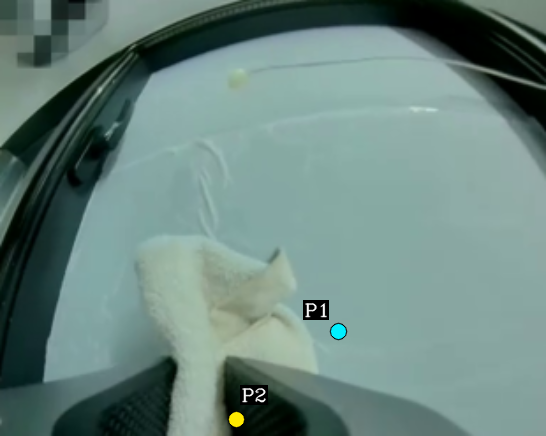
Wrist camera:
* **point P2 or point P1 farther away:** point P1
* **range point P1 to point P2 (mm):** 95
